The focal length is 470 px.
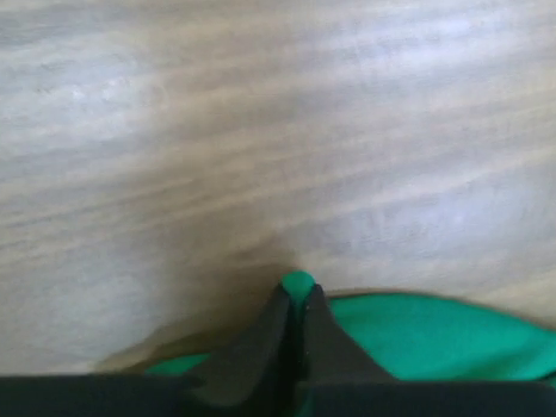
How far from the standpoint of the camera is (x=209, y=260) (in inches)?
5.69

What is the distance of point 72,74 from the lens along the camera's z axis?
0.406ft

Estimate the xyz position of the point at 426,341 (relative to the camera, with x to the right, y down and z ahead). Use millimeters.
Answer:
(53, 47, 159)

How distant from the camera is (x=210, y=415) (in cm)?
4.3

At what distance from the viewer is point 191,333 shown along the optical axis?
5.95 inches

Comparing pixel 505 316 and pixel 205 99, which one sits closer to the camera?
pixel 205 99

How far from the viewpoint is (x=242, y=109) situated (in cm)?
13.3

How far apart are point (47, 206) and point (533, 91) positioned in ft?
0.49

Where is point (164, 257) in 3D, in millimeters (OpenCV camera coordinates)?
(-34, 15, 142)

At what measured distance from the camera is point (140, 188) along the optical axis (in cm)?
13.5

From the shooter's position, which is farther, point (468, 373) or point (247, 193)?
point (468, 373)

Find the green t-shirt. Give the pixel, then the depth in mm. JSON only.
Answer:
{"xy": [459, 336], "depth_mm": 161}

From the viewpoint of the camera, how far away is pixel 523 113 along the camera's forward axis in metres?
0.15

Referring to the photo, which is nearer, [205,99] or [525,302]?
[205,99]

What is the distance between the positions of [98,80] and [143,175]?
0.087 ft

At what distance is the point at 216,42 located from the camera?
12.7cm

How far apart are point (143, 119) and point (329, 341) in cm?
7.8

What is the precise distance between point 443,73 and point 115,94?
0.305 feet
